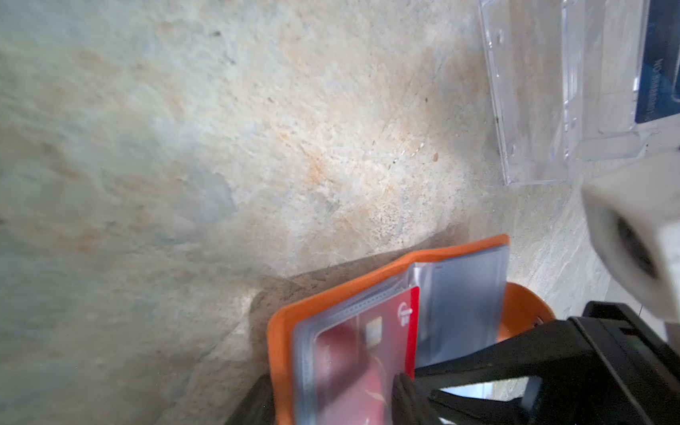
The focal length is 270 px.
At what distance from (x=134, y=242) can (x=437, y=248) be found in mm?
125

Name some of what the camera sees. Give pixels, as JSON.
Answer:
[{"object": "acrylic rack", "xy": [544, 105]}]

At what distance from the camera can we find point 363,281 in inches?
4.24

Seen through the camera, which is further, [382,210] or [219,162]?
[382,210]

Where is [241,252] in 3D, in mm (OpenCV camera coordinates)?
(-30, 12, 80)

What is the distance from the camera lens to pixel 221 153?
0.074 m

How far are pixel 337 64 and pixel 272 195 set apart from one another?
0.153 ft

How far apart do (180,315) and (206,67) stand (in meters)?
0.062

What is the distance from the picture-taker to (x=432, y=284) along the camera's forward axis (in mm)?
129

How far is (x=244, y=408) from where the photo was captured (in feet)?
0.235

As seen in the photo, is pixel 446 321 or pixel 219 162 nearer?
pixel 219 162

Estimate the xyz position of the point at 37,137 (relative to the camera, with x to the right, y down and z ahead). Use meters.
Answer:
(-0.061, -0.014, 0.053)

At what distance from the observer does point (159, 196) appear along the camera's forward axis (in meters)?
0.066

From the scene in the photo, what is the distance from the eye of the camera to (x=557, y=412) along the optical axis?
0.376 ft

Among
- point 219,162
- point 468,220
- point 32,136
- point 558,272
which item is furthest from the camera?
point 558,272

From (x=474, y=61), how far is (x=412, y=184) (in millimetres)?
68

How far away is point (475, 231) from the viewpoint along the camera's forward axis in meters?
0.167

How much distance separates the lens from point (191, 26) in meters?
0.067
